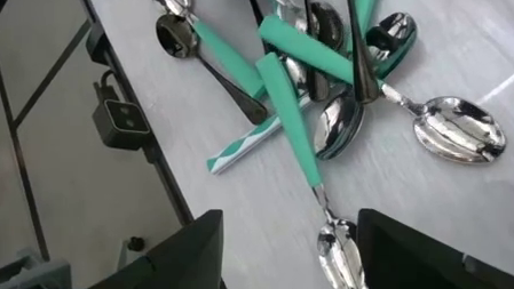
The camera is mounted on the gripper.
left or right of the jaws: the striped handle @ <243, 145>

left

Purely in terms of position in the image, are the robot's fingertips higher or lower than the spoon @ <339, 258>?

higher

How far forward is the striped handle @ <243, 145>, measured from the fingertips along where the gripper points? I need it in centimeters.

21.0

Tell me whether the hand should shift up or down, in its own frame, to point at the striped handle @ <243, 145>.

down

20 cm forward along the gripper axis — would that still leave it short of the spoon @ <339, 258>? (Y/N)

N

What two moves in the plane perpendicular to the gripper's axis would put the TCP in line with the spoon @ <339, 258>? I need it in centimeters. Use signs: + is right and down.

[+5.1, +10.3]

